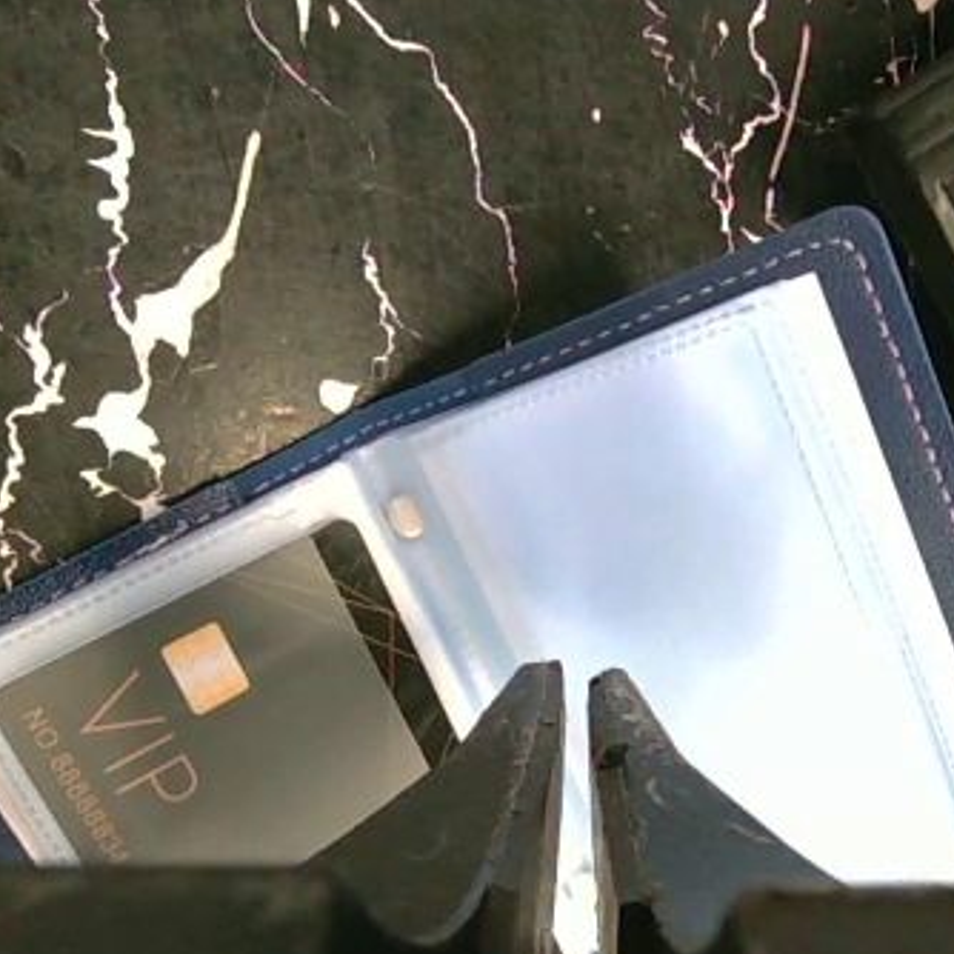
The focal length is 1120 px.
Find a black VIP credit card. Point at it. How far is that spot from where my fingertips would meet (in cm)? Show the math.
Where the fingertips would meet: at (572, 695), depth ≈ 14.9 cm
Black VIP credit card: at (244, 724), depth ≈ 15.7 cm
Ahead = object depth - fingertip depth = 15.7 - 14.9 = 0.8 cm
Right of the fingertips ≈ -4.6 cm
Down from the fingertips ≈ 0.5 cm
Distance = √(ahead² + right² + down²) = √(0.8² + (-4.6)² + 0.5²) = 4.7 cm
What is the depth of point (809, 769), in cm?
16.9
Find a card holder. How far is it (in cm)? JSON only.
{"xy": [701, 489], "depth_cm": 15.4}
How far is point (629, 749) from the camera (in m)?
0.109
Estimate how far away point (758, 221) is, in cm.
19.8
